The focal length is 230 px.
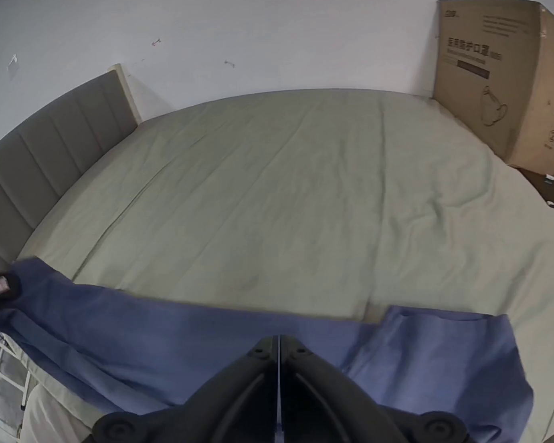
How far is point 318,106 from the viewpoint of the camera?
26.91 inches

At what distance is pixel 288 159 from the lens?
17.57 inches

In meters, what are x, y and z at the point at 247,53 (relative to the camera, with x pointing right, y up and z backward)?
(-0.129, 0.745, -0.831)

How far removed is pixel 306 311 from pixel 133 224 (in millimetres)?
350

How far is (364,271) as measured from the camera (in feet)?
0.81

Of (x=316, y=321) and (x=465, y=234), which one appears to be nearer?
(x=316, y=321)

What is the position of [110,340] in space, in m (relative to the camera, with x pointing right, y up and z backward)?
(-0.210, -0.143, -0.208)

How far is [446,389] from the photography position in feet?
0.43

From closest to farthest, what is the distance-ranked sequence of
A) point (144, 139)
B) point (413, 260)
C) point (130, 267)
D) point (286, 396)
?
point (286, 396) → point (413, 260) → point (130, 267) → point (144, 139)

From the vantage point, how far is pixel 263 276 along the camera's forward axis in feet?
0.86

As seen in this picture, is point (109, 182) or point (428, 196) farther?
point (109, 182)

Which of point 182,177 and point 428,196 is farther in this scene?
point 182,177

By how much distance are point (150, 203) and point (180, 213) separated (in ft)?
0.34

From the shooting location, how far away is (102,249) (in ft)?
1.12

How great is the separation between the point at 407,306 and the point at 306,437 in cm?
19.7

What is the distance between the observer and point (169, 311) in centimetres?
23.5

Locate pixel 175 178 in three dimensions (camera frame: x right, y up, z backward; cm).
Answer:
(-22.3, 9.9, -46.7)

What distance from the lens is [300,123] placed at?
585mm

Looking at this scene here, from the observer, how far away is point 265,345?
0.09m

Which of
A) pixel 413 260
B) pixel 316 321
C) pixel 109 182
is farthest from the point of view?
pixel 109 182

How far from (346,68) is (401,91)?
27.2cm

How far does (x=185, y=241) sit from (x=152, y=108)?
1104 millimetres

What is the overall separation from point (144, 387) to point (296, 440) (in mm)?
190
